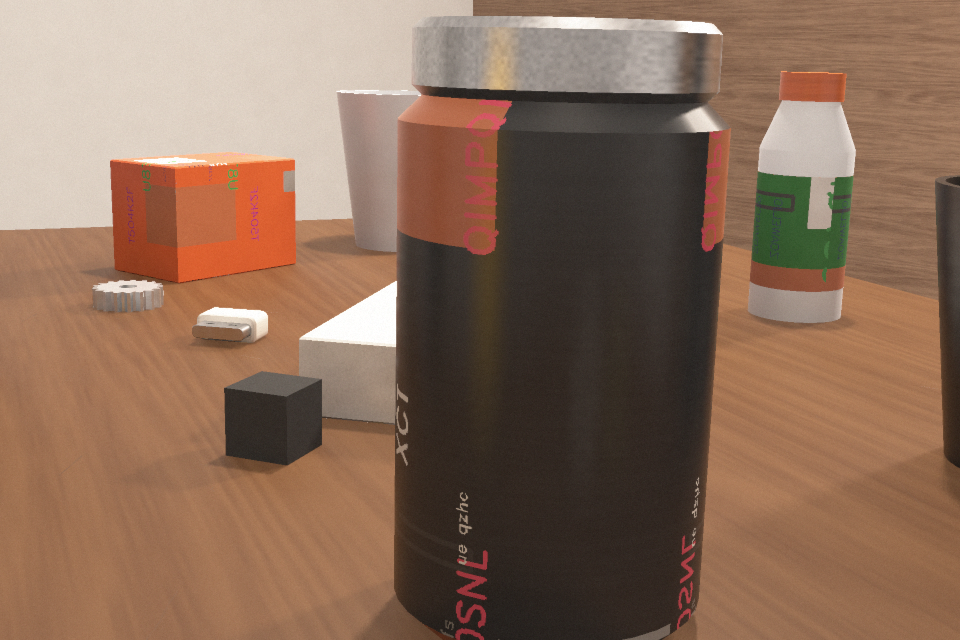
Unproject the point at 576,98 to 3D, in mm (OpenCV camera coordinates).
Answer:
(17, -40, 215)

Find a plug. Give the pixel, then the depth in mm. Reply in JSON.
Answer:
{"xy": [231, 325], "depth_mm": 497}

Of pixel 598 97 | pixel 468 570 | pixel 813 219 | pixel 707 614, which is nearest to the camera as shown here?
pixel 598 97

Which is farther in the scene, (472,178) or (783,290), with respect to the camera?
(783,290)

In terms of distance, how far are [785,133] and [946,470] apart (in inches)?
9.17

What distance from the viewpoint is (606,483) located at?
0.749ft

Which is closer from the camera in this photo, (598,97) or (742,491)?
(598,97)

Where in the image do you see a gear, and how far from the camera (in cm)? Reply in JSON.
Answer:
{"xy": [127, 296], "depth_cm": 55.3}

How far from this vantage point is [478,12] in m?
4.994

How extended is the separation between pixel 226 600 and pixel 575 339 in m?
0.107

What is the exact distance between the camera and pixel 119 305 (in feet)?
1.820

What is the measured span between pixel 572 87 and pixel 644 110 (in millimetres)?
15

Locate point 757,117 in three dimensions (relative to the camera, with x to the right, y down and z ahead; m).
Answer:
(0.959, -0.700, 4.135)

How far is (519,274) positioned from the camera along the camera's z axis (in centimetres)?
21.9

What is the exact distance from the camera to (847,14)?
12.640 ft

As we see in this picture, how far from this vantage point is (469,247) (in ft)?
0.730

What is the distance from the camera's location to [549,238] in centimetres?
21.7

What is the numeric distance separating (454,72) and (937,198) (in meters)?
0.201

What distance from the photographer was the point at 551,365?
22.2 centimetres
